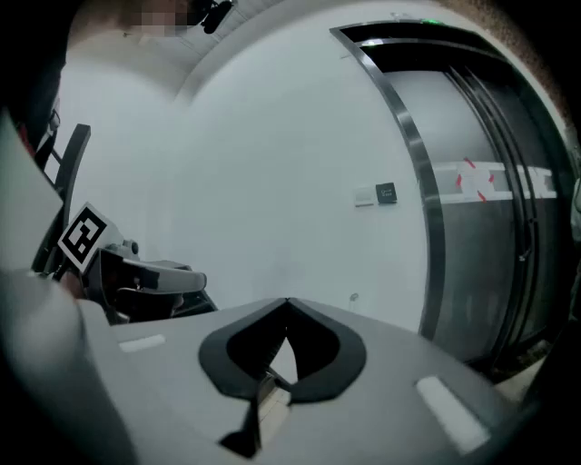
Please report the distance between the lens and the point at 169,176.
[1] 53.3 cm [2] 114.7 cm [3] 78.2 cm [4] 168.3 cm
2
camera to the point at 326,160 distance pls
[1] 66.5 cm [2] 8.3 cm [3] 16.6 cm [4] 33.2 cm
1
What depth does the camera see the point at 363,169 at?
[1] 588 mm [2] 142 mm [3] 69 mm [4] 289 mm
1
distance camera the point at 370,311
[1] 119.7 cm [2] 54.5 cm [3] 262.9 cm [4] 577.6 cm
2
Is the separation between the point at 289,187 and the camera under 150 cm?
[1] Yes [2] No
1
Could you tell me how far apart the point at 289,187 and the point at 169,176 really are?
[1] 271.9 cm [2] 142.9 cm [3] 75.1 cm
2
